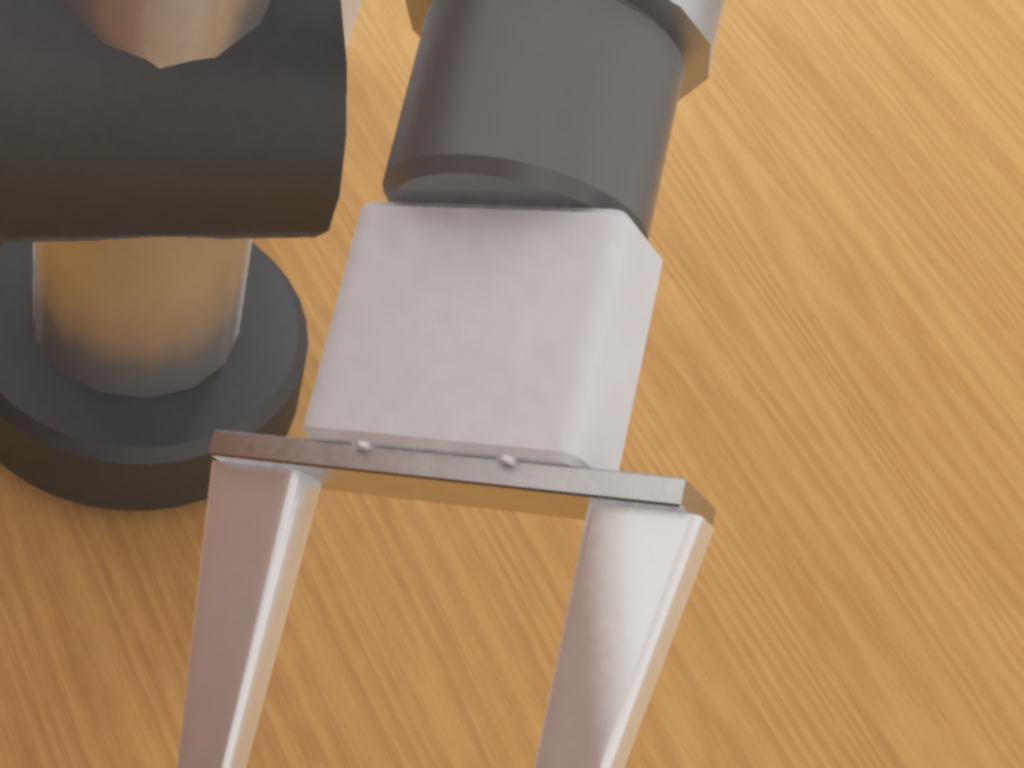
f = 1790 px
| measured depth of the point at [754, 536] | 26.5 in |
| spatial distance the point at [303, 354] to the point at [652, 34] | 11.2 in |
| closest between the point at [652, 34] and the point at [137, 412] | the point at [652, 34] |
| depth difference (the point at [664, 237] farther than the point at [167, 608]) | 6.5 in |
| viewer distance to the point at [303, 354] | 25.3 in |
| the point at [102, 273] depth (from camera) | 22.2 in |
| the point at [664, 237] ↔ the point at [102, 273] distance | 11.1 in |
